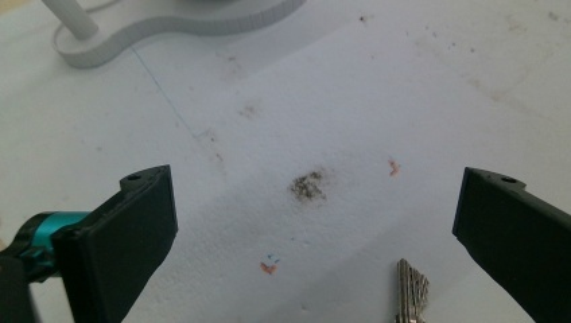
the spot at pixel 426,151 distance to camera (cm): 18.9
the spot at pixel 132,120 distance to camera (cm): 22.1
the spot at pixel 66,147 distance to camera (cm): 21.6
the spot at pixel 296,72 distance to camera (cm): 22.7
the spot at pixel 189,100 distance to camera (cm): 22.5
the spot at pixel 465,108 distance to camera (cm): 20.0
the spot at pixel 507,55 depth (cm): 21.6
